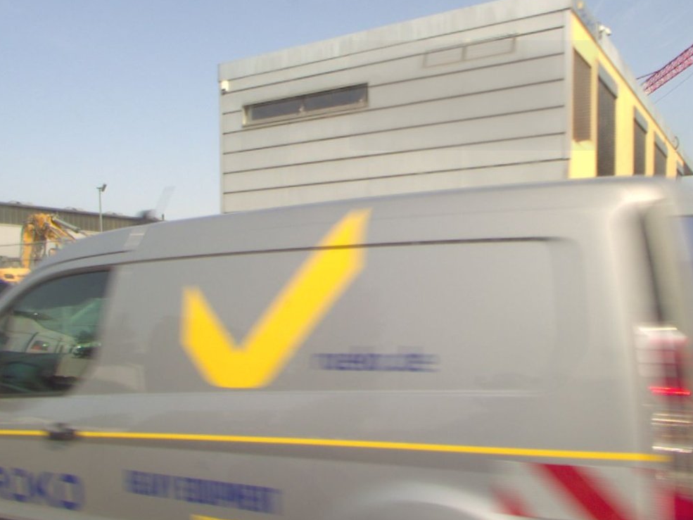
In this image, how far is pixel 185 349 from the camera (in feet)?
8.41

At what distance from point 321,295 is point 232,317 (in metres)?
0.38

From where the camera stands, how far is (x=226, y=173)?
802 inches

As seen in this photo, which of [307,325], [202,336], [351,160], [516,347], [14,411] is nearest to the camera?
[516,347]

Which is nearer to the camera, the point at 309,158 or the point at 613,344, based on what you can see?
the point at 613,344

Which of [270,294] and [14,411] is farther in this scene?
[14,411]

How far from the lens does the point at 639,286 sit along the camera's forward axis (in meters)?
1.78

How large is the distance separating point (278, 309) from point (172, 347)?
49 cm

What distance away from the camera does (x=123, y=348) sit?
2745 mm

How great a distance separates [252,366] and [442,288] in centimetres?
75

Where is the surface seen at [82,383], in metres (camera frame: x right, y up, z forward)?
(-1.10, -0.50, 2.89)

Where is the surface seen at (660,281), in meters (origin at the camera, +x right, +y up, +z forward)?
(0.81, -0.05, 1.76)

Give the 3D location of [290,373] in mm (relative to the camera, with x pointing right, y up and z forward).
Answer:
(-185, -362, 2268)

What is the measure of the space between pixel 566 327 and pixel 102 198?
46.3 m

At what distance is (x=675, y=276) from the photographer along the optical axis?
5.74ft

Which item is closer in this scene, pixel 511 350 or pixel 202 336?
pixel 511 350

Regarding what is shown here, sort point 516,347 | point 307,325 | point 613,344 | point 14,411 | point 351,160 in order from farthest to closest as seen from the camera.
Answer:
point 351,160, point 14,411, point 307,325, point 516,347, point 613,344

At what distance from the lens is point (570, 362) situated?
1.83 metres

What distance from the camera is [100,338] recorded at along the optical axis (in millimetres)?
2771

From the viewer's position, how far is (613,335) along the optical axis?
181 centimetres

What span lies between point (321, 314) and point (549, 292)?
754 millimetres

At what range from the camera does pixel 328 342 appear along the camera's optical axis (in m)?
2.23

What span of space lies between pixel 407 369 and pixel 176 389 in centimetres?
96
